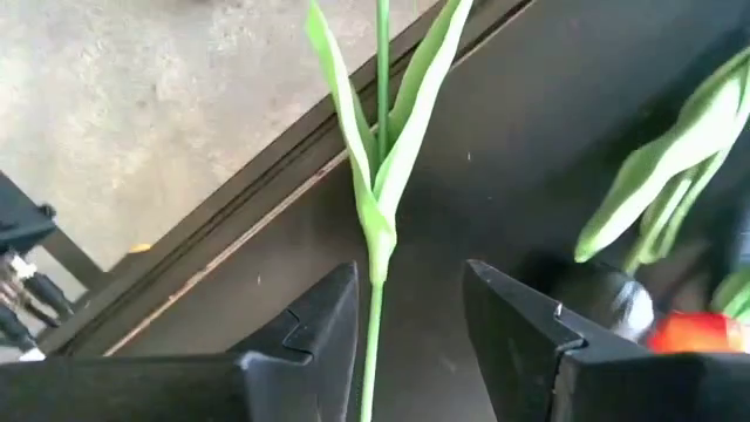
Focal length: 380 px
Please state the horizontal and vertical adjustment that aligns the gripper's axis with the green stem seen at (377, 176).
1.2 cm to the left, 2.0 cm up.
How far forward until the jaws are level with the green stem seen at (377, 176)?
3.3 cm.
